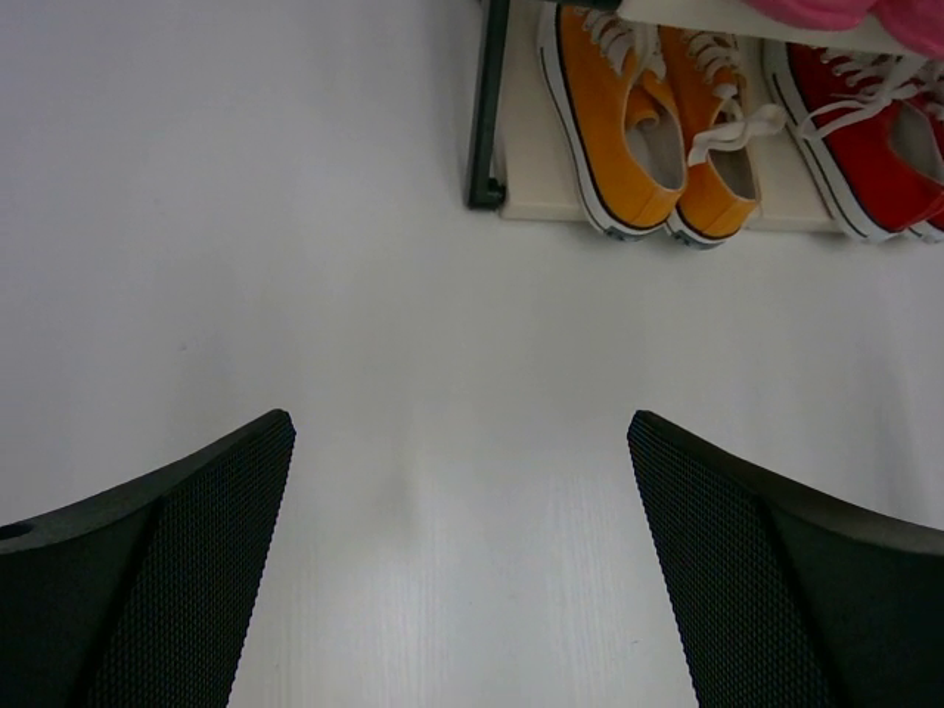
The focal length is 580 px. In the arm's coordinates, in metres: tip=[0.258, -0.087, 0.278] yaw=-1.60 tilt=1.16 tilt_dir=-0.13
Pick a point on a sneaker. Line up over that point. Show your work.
Sneaker: at (601, 59)
Spot straight below the gripper: (382, 484)
Error right in the picture ≈ 0.145 m
Error up in the picture ≈ 0.306 m
Picture right, in the arm's axes = (cos(yaw), sin(yaw)) = (cos(-1.60), sin(-1.60)) = (-0.029, -1.000)
Picture up, in the arm's axes = (-sin(yaw), cos(yaw)) = (1.000, -0.029)
Move = error right * picture right + error up * picture up = 0.145 * (-0.029, -1.000) + 0.306 * (1.000, -0.029) = (0.302, -0.154) m
Goal = tip + move = (0.258, -0.087) + (0.302, -0.154) = (0.560, -0.241) m
Distance to move = sqrt(0.302^2 + (-0.154)^2) = 0.339 m
Lined up before moving (within 0.02 m)? 0.339 >= 0.02, so no
